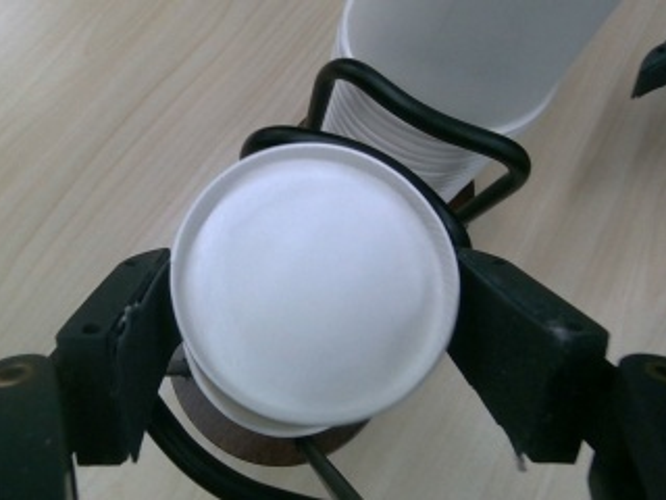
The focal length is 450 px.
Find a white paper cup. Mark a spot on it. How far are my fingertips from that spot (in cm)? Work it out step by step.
Where the fingertips would meet: at (305, 280), depth ≈ 11.4 cm
White paper cup: at (317, 278), depth ≈ 8.2 cm
Forward = object depth - fingertip depth = 8.2 - 11.4 = -3.2 cm
Right of the fingertips ≈ -0.1 cm
Down from the fingertips ≈ -0.2 cm
Straight-line distance = √(forward² + right² + down²) = √((-3.2)² + (-0.1)² + (-0.2)²) = 3.2 cm
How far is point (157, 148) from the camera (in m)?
0.258
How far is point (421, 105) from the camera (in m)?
0.118
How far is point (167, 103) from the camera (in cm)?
26.6
